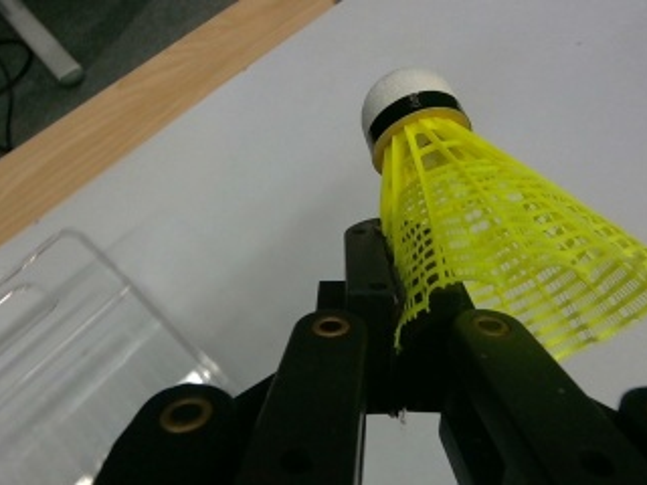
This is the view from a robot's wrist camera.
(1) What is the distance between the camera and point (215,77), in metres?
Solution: 0.396
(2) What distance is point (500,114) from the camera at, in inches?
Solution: 13.1
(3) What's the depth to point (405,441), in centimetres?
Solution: 24.3
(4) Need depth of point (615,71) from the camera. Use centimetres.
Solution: 34.0
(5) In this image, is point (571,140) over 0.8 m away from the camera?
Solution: No.
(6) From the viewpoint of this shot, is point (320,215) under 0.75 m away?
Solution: Yes.
